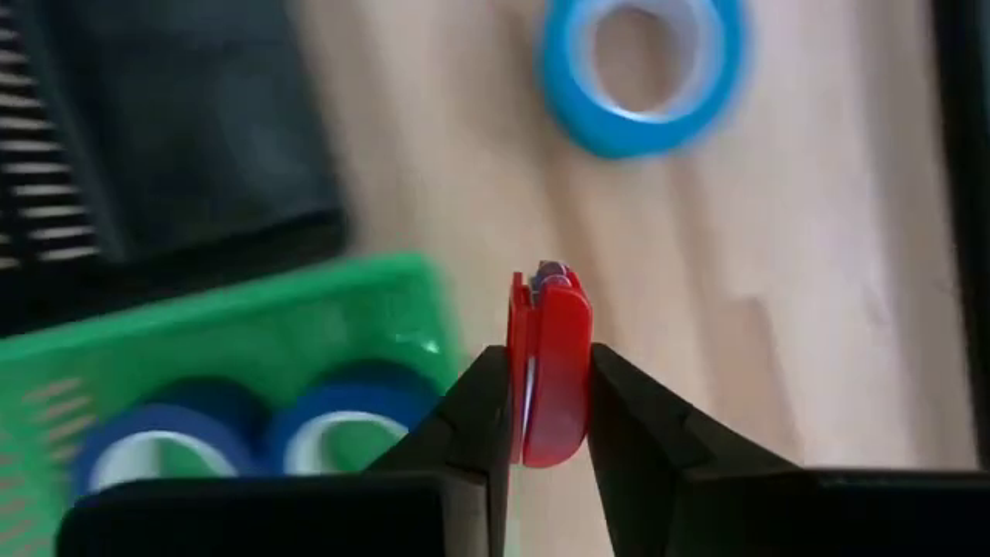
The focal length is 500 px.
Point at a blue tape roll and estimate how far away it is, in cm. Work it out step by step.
Location: (621, 133)
Edge pixels: (542, 78), (740, 78)
Span in the image = 740 − 542 = 198 px
Actual span ≈ 5.7 cm
Depth = focal length × actual span ÷ span in the image = 500 × 5.7 ÷ 198 = 14.4 cm
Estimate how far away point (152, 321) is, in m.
0.119
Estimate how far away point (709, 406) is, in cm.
18.5
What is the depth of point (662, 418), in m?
0.072
